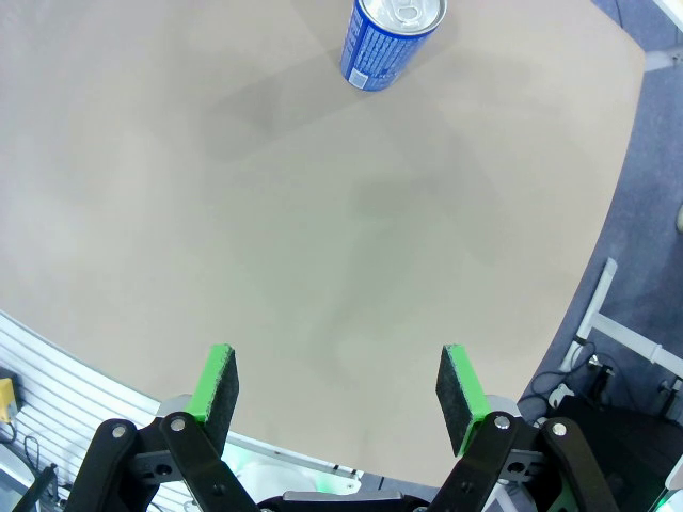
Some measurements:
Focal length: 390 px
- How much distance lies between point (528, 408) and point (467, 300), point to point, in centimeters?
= 131.9
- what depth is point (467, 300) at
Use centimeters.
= 35.7
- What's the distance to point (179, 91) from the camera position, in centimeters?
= 30.5
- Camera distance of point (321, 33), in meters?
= 0.304
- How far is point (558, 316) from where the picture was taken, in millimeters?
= 370
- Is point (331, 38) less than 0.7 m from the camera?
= yes
